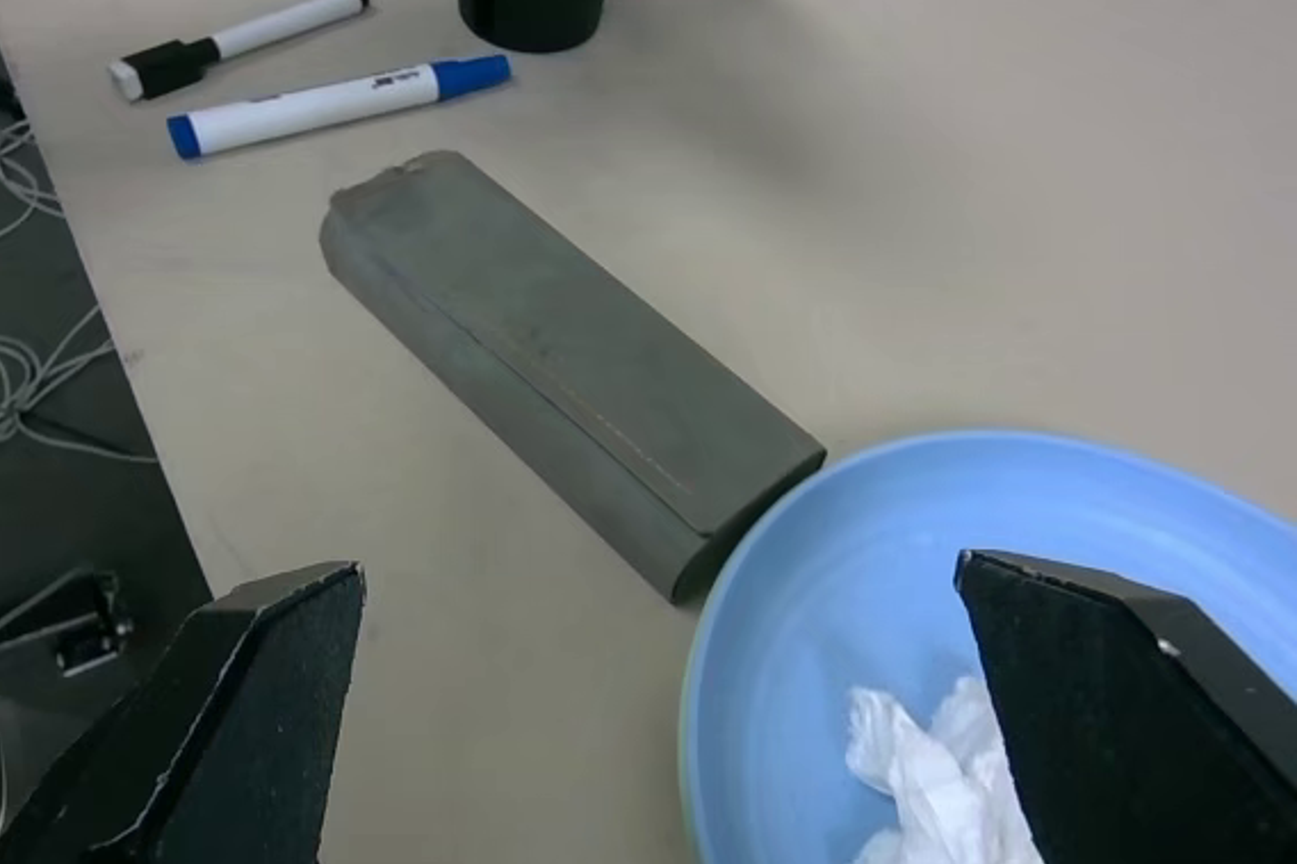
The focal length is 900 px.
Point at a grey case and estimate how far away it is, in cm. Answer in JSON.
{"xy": [650, 438], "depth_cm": 22.0}
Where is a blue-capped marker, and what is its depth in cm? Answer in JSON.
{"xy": [256, 119], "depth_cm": 30.2}
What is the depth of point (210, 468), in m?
0.236
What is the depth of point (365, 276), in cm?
26.2
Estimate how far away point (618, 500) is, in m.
0.220
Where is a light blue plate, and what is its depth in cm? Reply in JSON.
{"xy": [833, 598], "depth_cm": 21.4}
